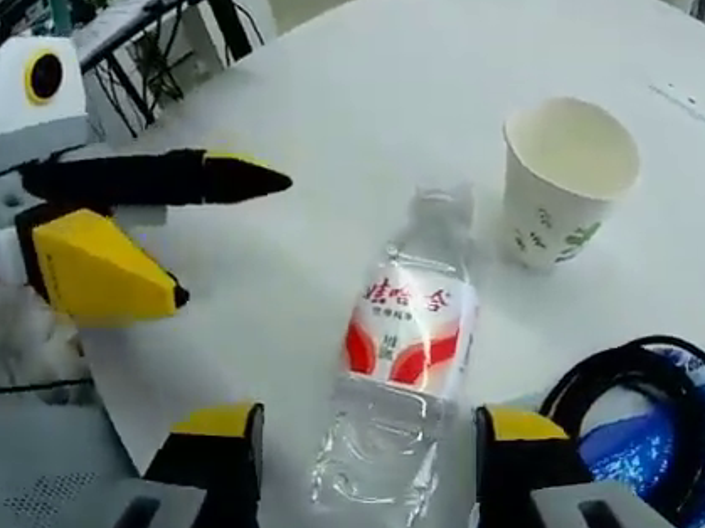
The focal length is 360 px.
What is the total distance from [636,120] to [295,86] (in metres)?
0.342

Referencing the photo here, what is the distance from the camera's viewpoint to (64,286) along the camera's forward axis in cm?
7.0

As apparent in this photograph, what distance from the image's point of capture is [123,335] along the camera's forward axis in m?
0.220

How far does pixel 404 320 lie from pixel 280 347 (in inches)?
3.61

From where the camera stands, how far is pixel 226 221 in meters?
0.253

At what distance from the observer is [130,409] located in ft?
0.624

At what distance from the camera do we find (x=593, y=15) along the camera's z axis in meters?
0.353

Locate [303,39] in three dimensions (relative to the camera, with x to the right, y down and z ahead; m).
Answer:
(-0.066, -0.293, 0.396)

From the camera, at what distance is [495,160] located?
234 millimetres

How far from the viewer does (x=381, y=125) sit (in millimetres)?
273

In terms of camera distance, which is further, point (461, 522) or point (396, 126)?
point (396, 126)

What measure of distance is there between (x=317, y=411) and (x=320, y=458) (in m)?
0.025

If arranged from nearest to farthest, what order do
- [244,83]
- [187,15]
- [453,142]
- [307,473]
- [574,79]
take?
1. [307,473]
2. [453,142]
3. [574,79]
4. [244,83]
5. [187,15]

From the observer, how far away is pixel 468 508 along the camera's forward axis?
0.440 ft

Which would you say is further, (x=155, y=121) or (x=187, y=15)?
(x=187, y=15)

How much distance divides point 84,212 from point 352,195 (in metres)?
0.183

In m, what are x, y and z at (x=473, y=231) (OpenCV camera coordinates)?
(0.074, -0.020, 0.208)

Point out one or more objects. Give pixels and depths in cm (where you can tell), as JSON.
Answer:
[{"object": "paper cup", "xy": [567, 187], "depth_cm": 11.9}, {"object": "white table", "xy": [364, 63], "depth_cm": 33.3}, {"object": "coiled black cable", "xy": [651, 407]}, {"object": "clear water bottle", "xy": [397, 357]}]
